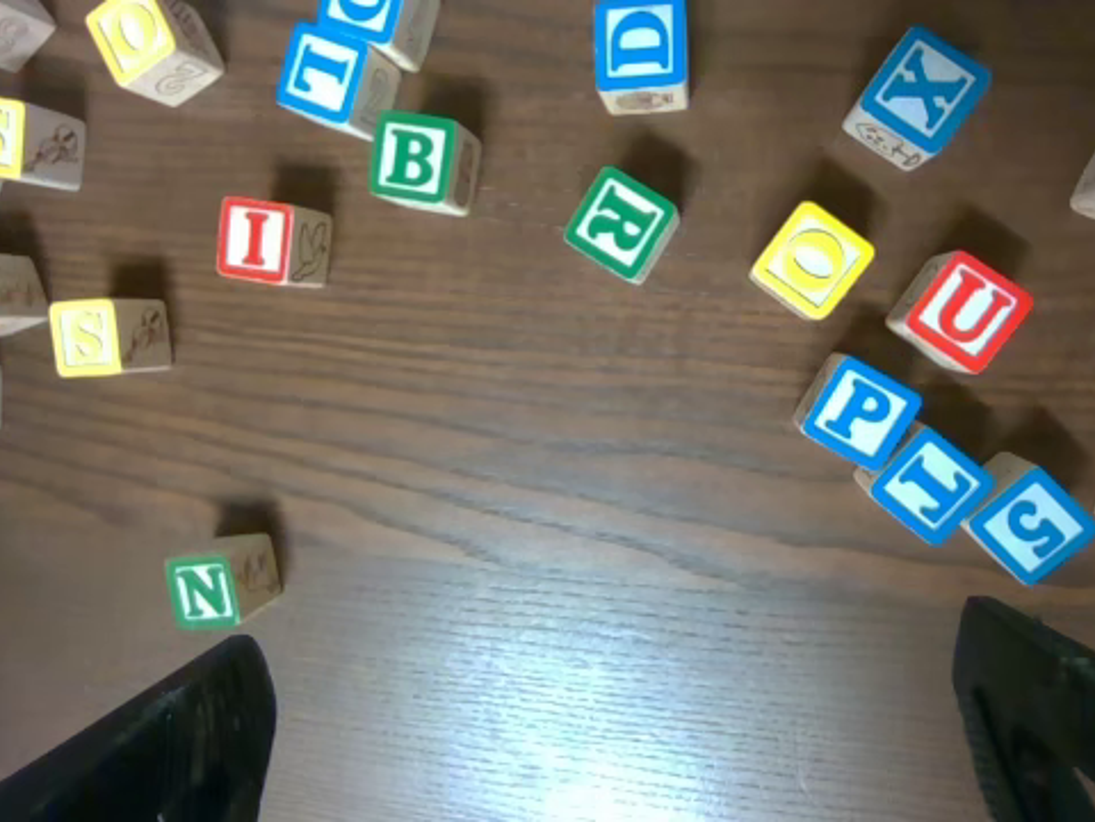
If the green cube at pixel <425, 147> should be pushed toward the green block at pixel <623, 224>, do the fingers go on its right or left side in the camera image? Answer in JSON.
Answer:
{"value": "left"}
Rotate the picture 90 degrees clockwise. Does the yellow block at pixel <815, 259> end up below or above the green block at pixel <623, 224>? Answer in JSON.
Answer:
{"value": "below"}
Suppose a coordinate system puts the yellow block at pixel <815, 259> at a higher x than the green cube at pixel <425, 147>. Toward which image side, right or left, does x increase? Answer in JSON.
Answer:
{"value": "right"}
